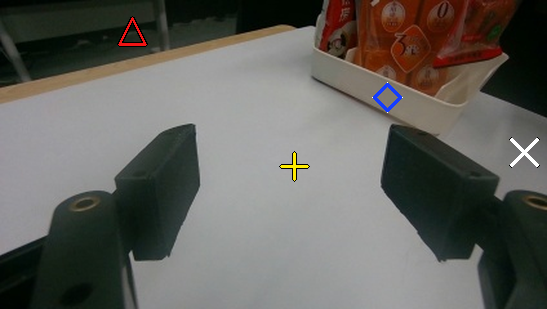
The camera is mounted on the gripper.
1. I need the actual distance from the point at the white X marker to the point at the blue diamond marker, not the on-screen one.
roughly 20 cm
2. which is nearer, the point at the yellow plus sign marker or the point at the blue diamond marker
the point at the yellow plus sign marker
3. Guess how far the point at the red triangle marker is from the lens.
roughly 206 cm
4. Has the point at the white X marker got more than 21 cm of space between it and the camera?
yes
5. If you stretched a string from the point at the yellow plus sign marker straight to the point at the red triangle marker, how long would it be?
roughly 226 cm
